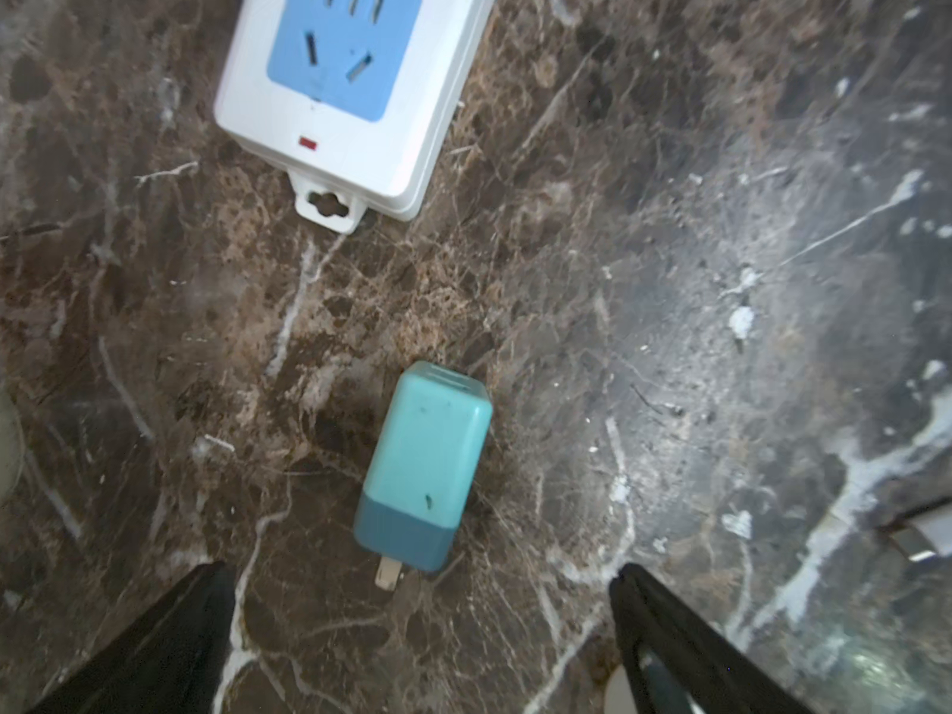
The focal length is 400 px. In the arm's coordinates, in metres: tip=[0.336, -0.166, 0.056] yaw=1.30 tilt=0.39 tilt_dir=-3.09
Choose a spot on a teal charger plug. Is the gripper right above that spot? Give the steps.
Teal charger plug: pixel (434, 432)
Where the gripper would land: (424, 559)
Gap right in the picture ~ 0.003 m
Gap up in the picture ~ 0.031 m
Picture right, in the arm's axes = (cos(yaw), sin(yaw)) = (cos(1.30), sin(1.30)) = (0.267, 0.964)
Picture up, in the arm's axes = (-sin(yaw), cos(yaw)) = (-0.964, 0.267)
Move = gap right * picture right + gap up * picture up = 0.003 * (0.267, 0.964) + 0.031 * (-0.964, 0.267) = (-0.029, 0.011) m
New position = tip + move = (0.336, -0.166) + (-0.029, 0.011) = (0.307, -0.155) m
Length of the move = sqrt((-0.029)**2 + 0.011**2) = 0.031 m
Lined up (within 0.02 m)? 0.031 >= 0.02, so no
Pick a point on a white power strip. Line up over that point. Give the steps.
White power strip: pixel (343, 75)
Where the gripper would land: (424, 559)
Gap right in the picture ~ -0.022 m
Gap up in the picture ~ 0.117 m
Picture right, in the arm's axes = (cos(yaw), sin(yaw)) = (cos(1.30), sin(1.30)) = (0.267, 0.964)
Picture up, in the arm's axes = (-sin(yaw), cos(yaw)) = (-0.964, 0.267)
Move = gap right * picture right + gap up * picture up = -0.022 * (0.267, 0.964) + 0.117 * (-0.964, 0.267) = (-0.119, 0.010) m
New position = tip + move = (0.336, -0.166) + (-0.119, 0.010) = (0.217, -0.156) m
Length of the move = sqrt((-0.119)**2 + 0.010**2) = 0.119 m
Lined up before the move (within 0.02 m)? 0.119 >= 0.02, so no
